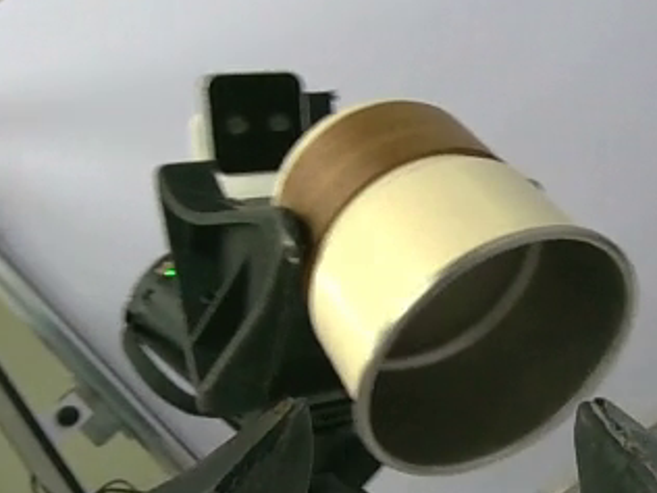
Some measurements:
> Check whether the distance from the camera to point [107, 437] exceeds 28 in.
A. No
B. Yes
B
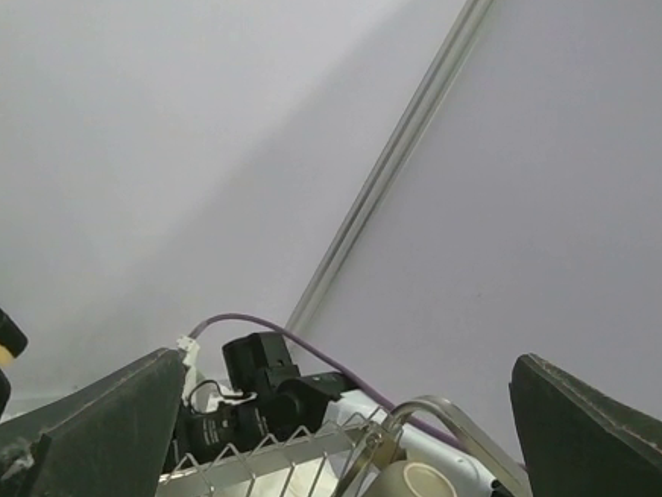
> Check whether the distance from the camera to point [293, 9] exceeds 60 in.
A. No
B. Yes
A
